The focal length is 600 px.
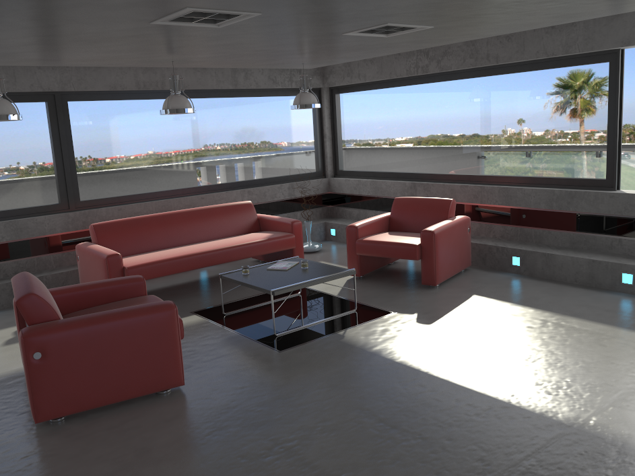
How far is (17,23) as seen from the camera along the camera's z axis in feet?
12.6

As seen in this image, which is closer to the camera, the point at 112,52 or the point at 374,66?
the point at 112,52

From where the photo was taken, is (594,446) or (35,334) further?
(35,334)

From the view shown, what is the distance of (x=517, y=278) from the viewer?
688 cm

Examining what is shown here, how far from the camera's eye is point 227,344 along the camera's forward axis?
17.4ft

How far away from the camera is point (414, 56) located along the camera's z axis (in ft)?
27.0

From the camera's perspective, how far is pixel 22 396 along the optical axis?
14.7 feet

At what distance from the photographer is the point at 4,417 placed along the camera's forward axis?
4141 millimetres

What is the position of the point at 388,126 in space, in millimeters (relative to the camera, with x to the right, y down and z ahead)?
(1084, -1689, 9070)

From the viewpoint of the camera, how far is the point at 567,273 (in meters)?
6.59

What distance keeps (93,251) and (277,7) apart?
3783 mm

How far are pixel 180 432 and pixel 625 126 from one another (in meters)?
21.3

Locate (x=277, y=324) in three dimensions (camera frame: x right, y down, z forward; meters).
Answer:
(-0.38, 0.83, 5.78)

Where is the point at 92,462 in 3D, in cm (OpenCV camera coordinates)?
(-132, 132, 350)

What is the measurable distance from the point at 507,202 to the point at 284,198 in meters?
3.56

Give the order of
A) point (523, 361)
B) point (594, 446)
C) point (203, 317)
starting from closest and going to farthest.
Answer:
point (594, 446) < point (523, 361) < point (203, 317)

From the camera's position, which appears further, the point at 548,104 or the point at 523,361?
the point at 548,104

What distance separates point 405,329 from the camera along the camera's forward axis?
5427mm

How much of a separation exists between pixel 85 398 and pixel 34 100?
4.54 m

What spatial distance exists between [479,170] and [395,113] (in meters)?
1.68

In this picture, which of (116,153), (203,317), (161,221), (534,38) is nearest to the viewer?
(203,317)

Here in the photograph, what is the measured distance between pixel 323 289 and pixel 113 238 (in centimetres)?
254

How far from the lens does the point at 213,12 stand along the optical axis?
12.9ft
